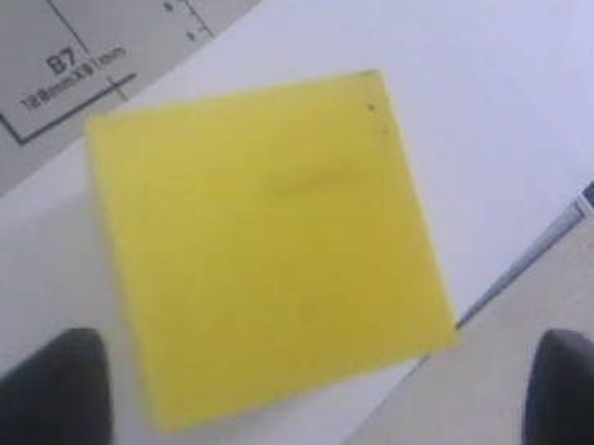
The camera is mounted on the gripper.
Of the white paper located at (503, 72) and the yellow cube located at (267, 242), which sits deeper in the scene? the white paper
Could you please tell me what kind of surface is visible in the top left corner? It is a grey surface printed with dark lines and size markings, including the label B7.
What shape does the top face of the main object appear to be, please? Its top face looks roughly square.
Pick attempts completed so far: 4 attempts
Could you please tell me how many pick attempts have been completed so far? 4 attempts
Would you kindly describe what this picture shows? A yellow block-like object with a few small dark marks rests on a white sheet, with a printed grey surface in one corner and dark, blurry gripper tips at the lower edges.
